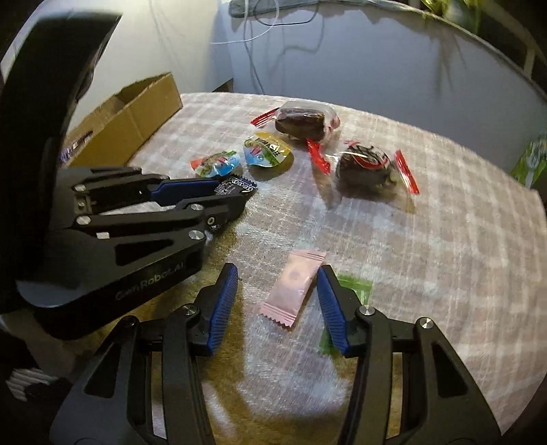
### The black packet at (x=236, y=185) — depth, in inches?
about 6.4 inches

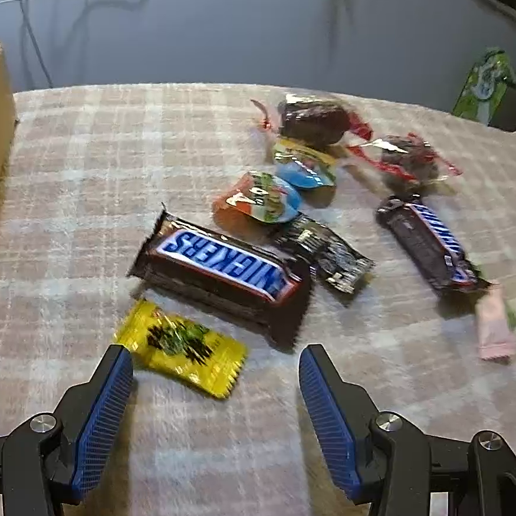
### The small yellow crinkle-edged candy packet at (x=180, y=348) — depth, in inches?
about 5.2 inches

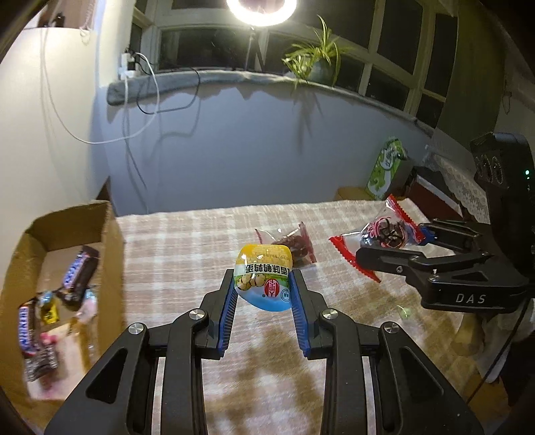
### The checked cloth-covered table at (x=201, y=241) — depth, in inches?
about 10.2 inches

